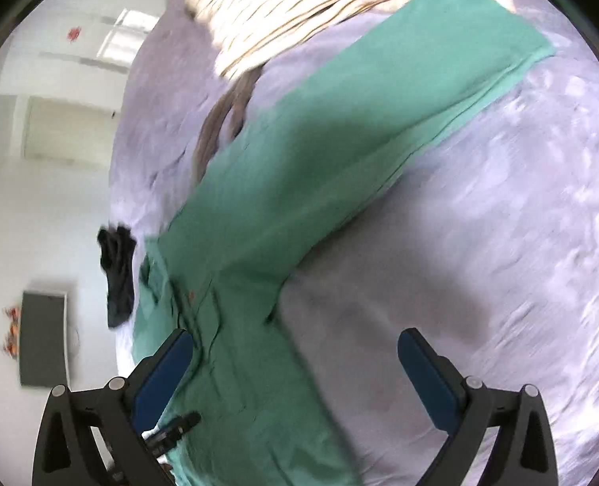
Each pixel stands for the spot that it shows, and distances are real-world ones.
Can you measure the spot at pixel [402, 276] to the spot at pixel [418, 146]?
Roughly 0.087 m.
How far back from the lens is the spot at pixel [402, 276]?
Roughly 0.149 m.
How much distance separates the camera from the spot at pixel [418, 146]?
Roughly 0.138 m.
How much farther from the camera is the spot at pixel [173, 174] than the spot at pixel [291, 410]?
Roughly 0.332 m.
Quick one: the spot at pixel [416, 250] or the spot at pixel [162, 170], which is farther out from the camera?
The spot at pixel [162, 170].
How far is the spot at pixel [445, 82] from where the picture was taken?
Roughly 0.127 m.
